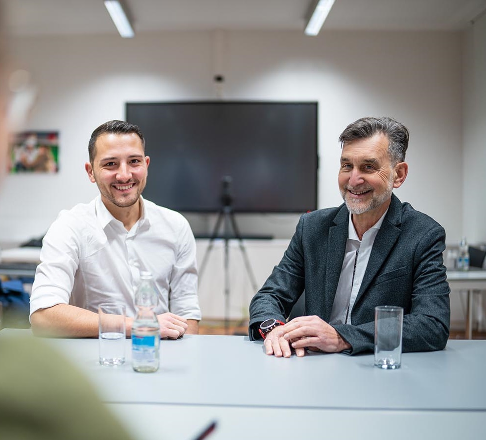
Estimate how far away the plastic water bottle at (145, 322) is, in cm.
131.2
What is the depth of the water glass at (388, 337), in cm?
138.8
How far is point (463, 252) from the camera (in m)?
3.955
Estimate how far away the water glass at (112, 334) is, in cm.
137.4
